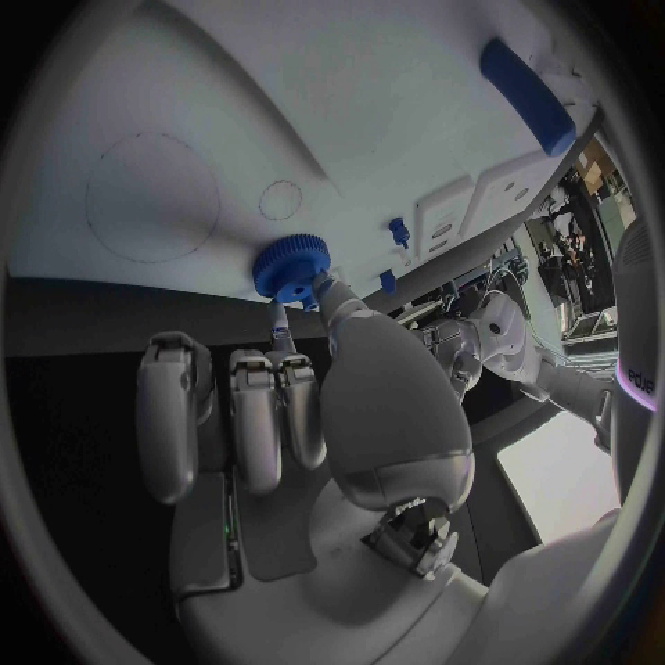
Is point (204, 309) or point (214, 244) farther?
point (204, 309)

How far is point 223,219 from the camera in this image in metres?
0.078

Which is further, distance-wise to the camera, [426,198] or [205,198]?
[426,198]

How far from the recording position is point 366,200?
0.107 metres

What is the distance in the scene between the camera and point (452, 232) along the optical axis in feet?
0.571

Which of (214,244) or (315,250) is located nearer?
(214,244)

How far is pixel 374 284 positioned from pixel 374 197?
0.179m

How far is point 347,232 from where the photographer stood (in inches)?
5.24

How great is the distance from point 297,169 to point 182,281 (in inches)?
3.64

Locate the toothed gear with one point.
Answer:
(293, 265)

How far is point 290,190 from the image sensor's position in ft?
0.267

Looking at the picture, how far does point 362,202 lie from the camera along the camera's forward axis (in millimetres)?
109

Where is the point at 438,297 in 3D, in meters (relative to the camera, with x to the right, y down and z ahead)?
(1.003, -0.257, 1.512)

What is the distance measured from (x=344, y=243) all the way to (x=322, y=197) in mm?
55

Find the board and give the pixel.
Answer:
(250, 112)

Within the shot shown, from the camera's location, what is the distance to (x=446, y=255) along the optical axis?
0.972 feet

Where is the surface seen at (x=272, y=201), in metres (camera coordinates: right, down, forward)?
(-0.029, -0.053, 0.083)

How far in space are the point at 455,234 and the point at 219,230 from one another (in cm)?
24.5

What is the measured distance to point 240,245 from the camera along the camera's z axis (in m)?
0.100
